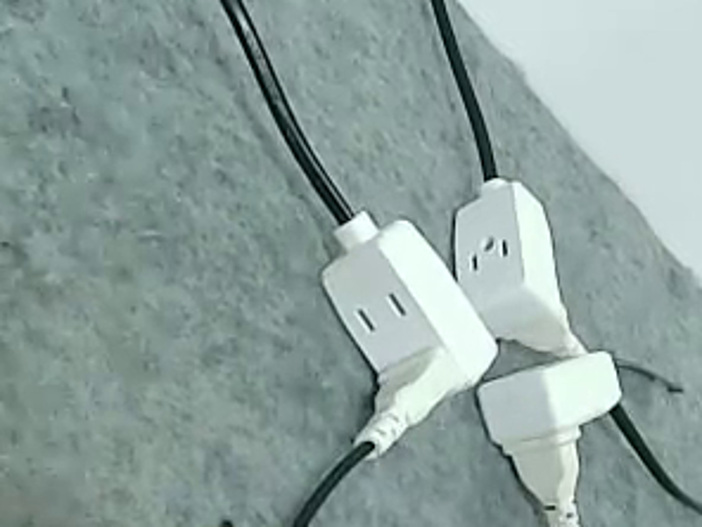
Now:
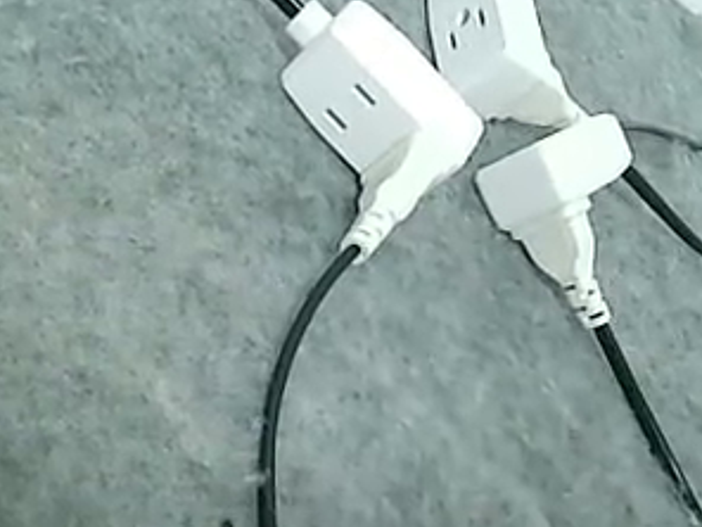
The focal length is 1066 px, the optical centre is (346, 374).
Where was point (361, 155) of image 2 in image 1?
[382, 356]
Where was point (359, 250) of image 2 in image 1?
[373, 447]
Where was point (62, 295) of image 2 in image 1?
[105, 450]
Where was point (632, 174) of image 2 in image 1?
[617, 409]
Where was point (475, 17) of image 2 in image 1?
[498, 246]
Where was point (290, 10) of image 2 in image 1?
[340, 216]
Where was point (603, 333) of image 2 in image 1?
out of view
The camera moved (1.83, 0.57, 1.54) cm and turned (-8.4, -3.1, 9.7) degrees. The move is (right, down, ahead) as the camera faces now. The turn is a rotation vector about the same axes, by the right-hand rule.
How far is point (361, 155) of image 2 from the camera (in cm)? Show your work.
Same point in image 1: (382, 356)
Lens distortion: small
Without the rotation = (382, 356) rotated by (8.4, 3.1, -9.7) degrees = (424, 188)
Shift in x = 424 − 361 = 63 px
Pixels from centre = 424 − 346 = 78 px
Depth = (focal length × move right − pixels from centre × move ahead) / shift = (1066 × 1.83 − 78 × 1.54) / 63 = (1950.78 − 120.12) / 63 = 1830.66 / 63 = 29.1 cm
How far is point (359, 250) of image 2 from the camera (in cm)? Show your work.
Same point in image 1: (373, 447)
Lens distortion: small
Without the rotation = (373, 447) rotated by (8.4, 3.1, -9.7) degrees = (429, 281)
Shift in x = 429 − 359 = 70 px
Pixels from centre = 429 − 346 = 83 px
Depth = (focal length × move right − pixels from centre × move ahead) / shift = (1066 × 1.83 − 83 × 1.54) / 70 = (1950.78 − 127.82) / 70 = 1822.96 / 70 = 26.0 cm
